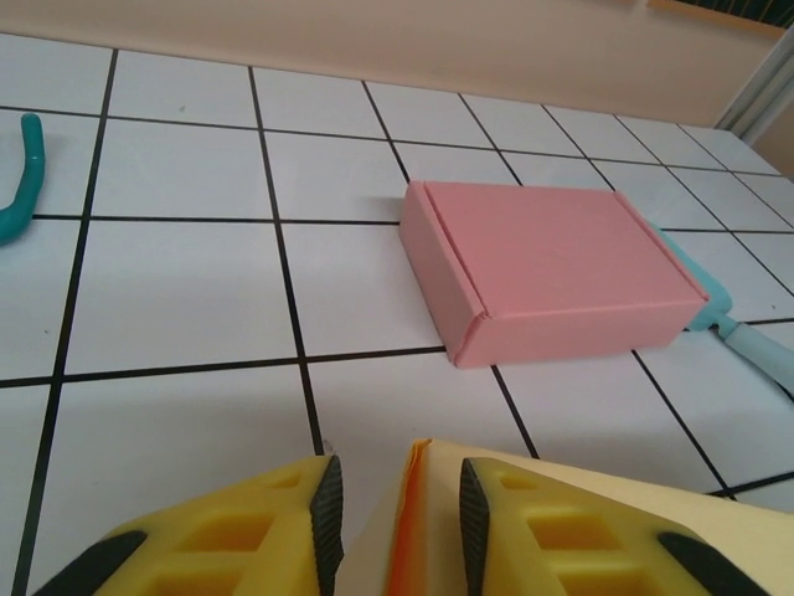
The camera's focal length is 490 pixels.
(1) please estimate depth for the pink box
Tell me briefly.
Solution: Roughly 254 millimetres.
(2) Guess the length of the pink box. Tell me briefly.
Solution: About 163 millimetres.
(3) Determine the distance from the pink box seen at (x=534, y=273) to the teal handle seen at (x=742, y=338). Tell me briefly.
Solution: Around 171 millimetres.
